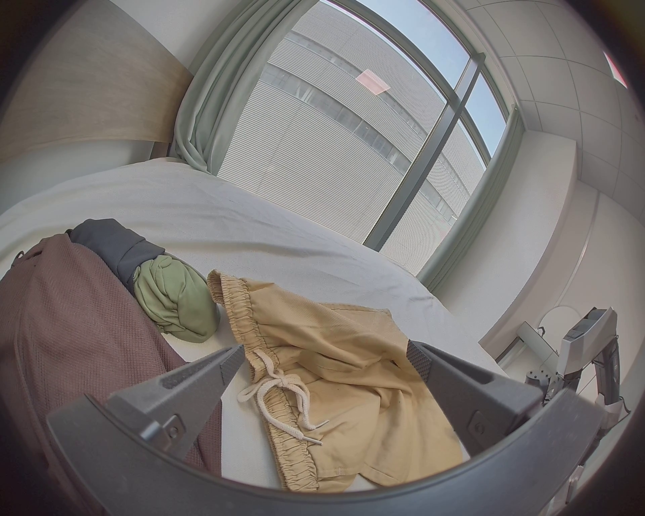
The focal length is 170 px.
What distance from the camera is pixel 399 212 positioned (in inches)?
51.94

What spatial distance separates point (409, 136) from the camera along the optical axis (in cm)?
113.7

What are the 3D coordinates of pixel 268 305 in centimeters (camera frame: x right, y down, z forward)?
(-5.7, 5.1, 18.0)

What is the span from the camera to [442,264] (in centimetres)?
163.4

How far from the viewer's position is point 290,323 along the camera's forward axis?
177 mm

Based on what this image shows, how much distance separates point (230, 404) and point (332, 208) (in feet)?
4.159

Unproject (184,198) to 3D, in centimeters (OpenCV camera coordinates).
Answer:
(-42.0, -18.3, 43.1)

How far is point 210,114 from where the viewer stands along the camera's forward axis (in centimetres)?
62.7

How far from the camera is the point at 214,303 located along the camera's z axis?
0.204 metres

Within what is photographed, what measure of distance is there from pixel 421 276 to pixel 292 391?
1.847 m

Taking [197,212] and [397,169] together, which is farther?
[397,169]

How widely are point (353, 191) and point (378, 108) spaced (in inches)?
25.81

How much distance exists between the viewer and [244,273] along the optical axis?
1.059 ft

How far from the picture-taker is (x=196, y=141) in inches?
26.76

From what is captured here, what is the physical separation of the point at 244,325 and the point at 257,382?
0.065 metres

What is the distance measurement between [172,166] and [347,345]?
981 mm

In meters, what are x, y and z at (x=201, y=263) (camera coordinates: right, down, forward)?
(-0.218, 0.010, 0.275)

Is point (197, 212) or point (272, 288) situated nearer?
point (272, 288)

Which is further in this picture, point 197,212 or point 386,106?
point 386,106

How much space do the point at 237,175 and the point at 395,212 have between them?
3.942 ft

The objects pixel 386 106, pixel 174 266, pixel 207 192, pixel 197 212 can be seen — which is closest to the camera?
pixel 174 266

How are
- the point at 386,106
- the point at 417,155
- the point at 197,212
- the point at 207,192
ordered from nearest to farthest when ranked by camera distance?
1. the point at 197,212
2. the point at 207,192
3. the point at 386,106
4. the point at 417,155

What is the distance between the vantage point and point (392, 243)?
1479 millimetres
